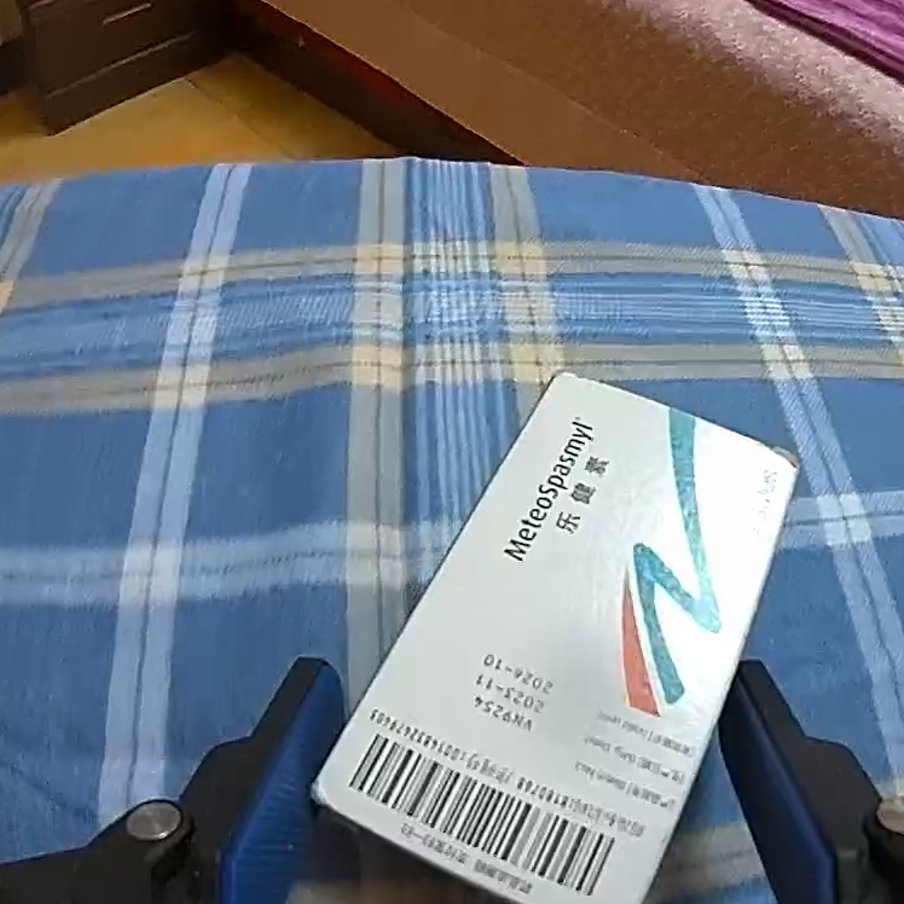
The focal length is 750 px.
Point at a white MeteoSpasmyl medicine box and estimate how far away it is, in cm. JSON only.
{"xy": [529, 731], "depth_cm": 10.0}
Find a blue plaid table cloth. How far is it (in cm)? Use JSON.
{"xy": [52, 464], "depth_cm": 14.1}
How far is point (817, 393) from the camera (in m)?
0.184
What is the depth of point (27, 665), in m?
0.118
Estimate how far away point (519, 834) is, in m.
0.092
